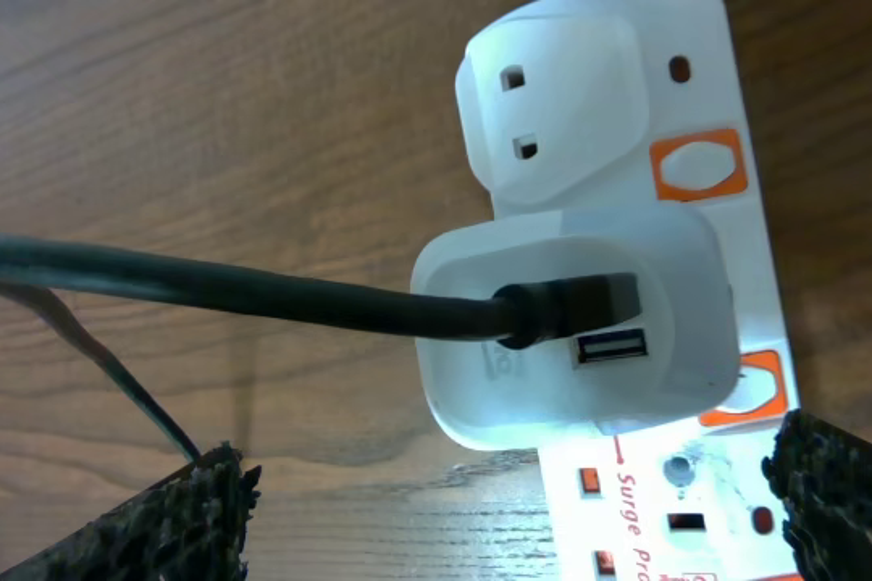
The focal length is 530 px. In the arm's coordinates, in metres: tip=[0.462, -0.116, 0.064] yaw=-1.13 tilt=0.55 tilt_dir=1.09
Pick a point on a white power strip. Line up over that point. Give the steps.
White power strip: pixel (617, 129)
Spot straight below the gripper: (517, 452)
Error right in the picture ≈ 0.017 m
Error up in the picture ≈ 0.073 m
Picture right, in the arm's axes = (cos(yaw), sin(yaw)) = (cos(-1.13), sin(-1.13)) = (0.427, -0.904)
Picture up, in the arm's axes = (-sin(yaw), cos(yaw)) = (0.904, 0.427)
Move = error right × picture right + error up × picture up = 0.017 × (0.427, -0.904) + 0.073 × (0.904, 0.427) = (0.073, 0.016) m
New position = tip + move = (0.462, -0.116) + (0.073, 0.016) = (0.535, -0.100) m
Length of the move = √(0.073² + 0.016²) = 0.075 m
Lined up to begin with (within 0.02 m)? 0.075 ≥ 0.02, so no
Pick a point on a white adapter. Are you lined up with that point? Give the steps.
White adapter: pixel (617, 380)
Spot straight below the gripper: (517, 452)
Error right in the picture ≈ 0.021 m
Error up in the picture ≈ 0.018 m
Picture right, in the arm's axes = (cos(yaw), sin(yaw)) = (cos(-1.13), sin(-1.13)) = (0.427, -0.904)
Picture up, in the arm's axes = (-sin(yaw), cos(yaw)) = (0.904, 0.427)
Move = error right × picture right + error up × picture up = 0.021 × (0.427, -0.904) + 0.018 × (0.904, 0.427) = (0.025, -0.011) m
New position = tip + move = (0.462, -0.116) + (0.025, -0.011) = (0.487, -0.127) m
Length of the move = √(0.025² + (-0.011)²) = 0.027 m
Lined up (within 0.02 m)? 0.027 ≥ 0.02, so no
